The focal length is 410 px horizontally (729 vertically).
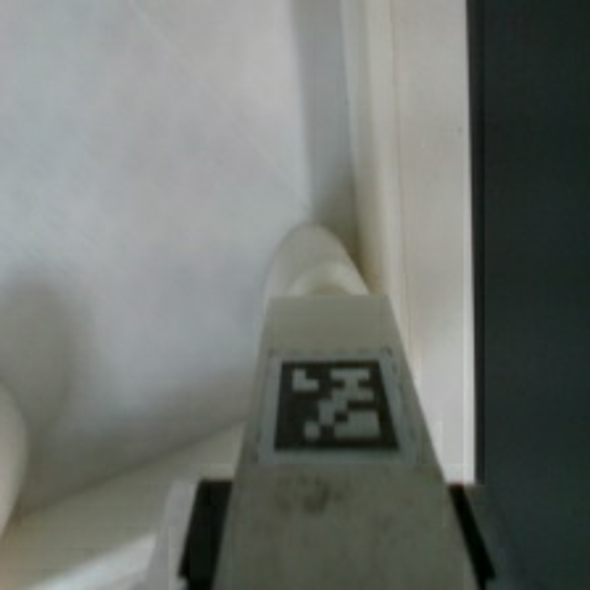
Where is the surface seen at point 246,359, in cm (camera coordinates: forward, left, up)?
(14.8, 1.9, -1.4)

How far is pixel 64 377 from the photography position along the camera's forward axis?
0.457 feet

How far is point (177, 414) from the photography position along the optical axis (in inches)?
5.82

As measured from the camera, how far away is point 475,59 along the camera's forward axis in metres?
0.142

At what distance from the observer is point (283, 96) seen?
133 mm

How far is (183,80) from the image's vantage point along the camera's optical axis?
0.420 ft

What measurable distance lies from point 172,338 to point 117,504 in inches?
1.44

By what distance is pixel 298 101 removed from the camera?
134mm

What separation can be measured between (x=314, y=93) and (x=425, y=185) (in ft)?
0.130

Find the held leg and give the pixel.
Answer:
[335, 383]

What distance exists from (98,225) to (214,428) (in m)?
0.055

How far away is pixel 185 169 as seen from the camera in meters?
0.133

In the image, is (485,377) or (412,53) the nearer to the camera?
(412,53)

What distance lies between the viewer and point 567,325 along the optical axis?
6.64 inches

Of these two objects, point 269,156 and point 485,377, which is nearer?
point 269,156

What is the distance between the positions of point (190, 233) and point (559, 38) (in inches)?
5.24

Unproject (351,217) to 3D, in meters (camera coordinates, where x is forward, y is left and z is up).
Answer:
(0.144, -0.018, 0.014)

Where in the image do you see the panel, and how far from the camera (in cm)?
[159,238], 13.6 cm

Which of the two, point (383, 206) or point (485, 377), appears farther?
point (485, 377)
